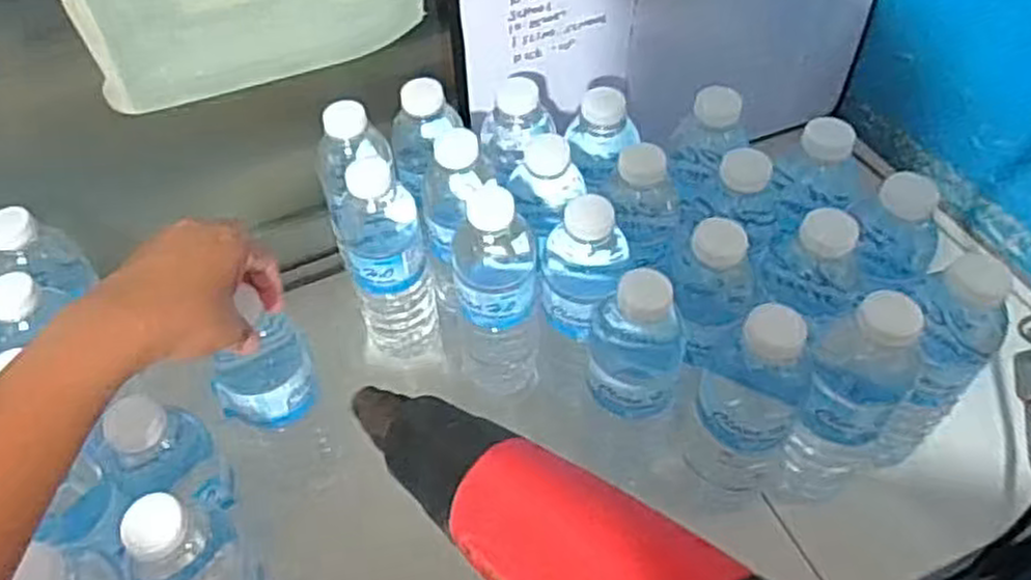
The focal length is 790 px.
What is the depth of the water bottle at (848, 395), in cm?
49.6
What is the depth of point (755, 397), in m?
0.478
